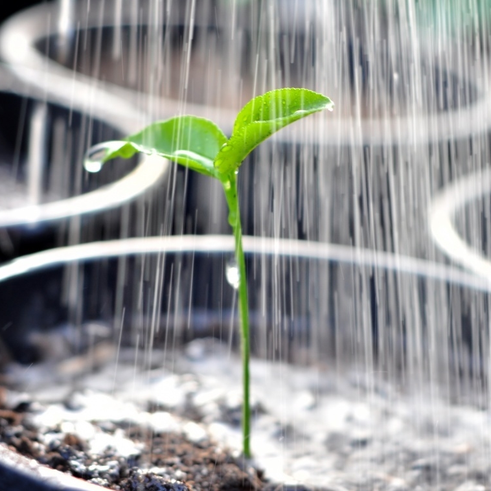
Please report how much more distance separates the camera from the surface at (x=309, y=315) than from the young green sprout at (x=221, y=166). Reply in plain English.
Approximately 0.079 m.
In this photo, does the green leaf at (x=168, y=144) lie less than 0.4 m from the point the shot was taken from? True or false?
true
State how much farther from the camera the surface at (x=324, y=277) is than the plant stem at (x=243, y=302). Reply in plain English.
0.061 m farther.
From where this photo was taken, how far away is the surface at (x=358, y=347)? Reply in plain English.
Close to 0.282 m.
